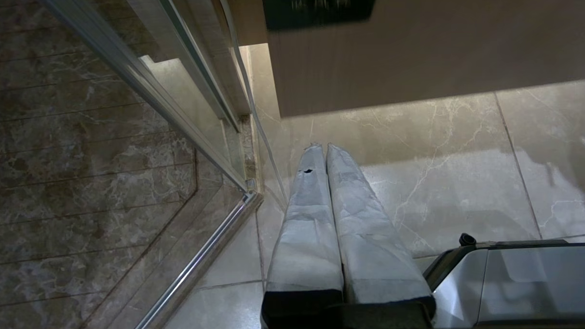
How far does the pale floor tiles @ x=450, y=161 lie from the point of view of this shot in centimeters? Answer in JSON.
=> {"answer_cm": 68.8}
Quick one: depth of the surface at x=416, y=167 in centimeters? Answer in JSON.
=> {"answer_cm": 68.6}
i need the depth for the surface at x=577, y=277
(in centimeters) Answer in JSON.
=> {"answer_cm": 39.8}
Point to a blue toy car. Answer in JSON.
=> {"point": null}
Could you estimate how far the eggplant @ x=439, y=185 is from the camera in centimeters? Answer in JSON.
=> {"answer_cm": null}
